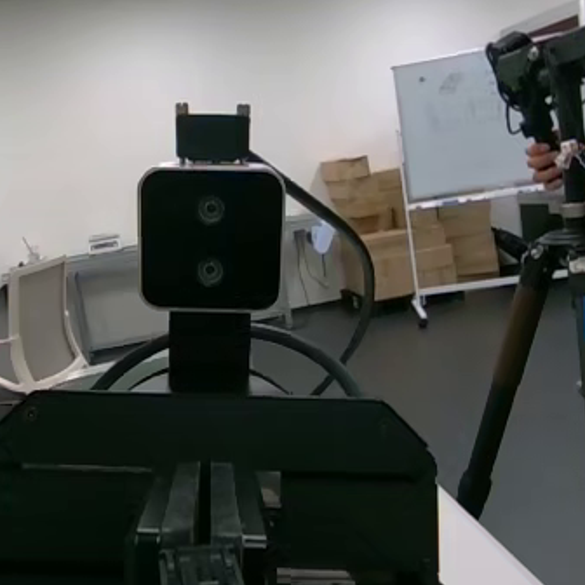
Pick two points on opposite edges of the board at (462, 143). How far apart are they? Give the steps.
True size ≈ 91.4 cm
Endpoints: (449, 56), (470, 193)
Size in the image = sqrt((470 - 449)^2 + (193 - 56)^2) = 139 px
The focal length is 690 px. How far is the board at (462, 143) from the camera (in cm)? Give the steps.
Distance = focal length * true size / size in the image = 690 * 91.4 / 139 = 453.7 cm
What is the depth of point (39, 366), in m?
2.90
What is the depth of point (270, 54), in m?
5.29
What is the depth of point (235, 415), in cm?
17.4
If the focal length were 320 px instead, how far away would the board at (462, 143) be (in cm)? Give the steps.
Distance = focal length * true size / size in the image = 320 * 91.4 / 139 = 210.4 cm
